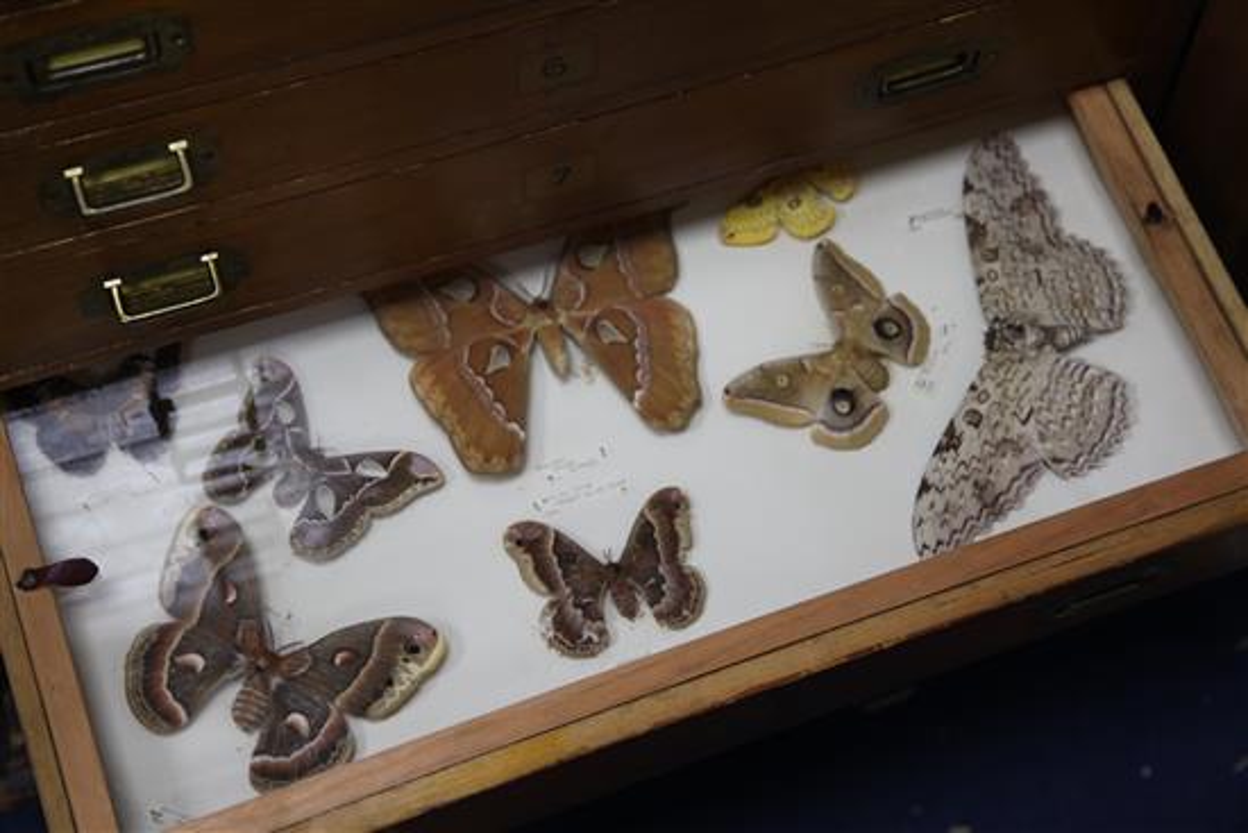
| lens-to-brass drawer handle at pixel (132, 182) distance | 144 cm. |
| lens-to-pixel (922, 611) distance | 149 cm. |
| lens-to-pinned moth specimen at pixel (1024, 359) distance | 160 cm. |
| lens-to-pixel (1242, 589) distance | 175 cm. |
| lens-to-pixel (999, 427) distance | 158 cm. |
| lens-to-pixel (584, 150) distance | 155 cm. |
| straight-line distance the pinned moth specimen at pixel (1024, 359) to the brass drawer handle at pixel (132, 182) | 53 cm. |
